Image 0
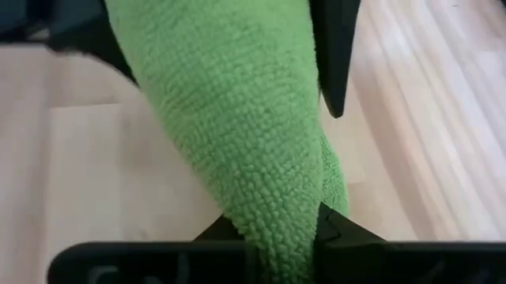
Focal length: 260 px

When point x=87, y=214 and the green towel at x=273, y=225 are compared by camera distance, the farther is point x=87, y=214.
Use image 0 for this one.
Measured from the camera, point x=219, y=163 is 7.1 cm away.
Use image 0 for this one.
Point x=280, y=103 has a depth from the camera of 7.4 cm.
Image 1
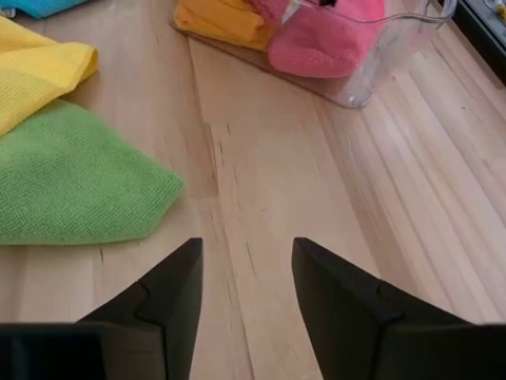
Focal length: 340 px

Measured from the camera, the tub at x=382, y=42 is 31.6 cm away.
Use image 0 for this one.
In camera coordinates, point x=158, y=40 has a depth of 7.6 cm.
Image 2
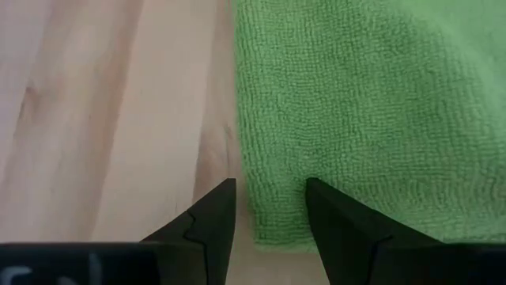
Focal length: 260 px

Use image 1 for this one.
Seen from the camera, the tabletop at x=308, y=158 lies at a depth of 30.6 cm.
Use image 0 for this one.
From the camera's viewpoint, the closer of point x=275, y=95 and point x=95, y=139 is point x=275, y=95.
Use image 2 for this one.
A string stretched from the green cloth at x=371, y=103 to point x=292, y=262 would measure 7.8 cm.
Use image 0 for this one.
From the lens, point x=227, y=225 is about 6.5 cm away.
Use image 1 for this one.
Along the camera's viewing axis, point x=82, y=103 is 27.4 cm out.
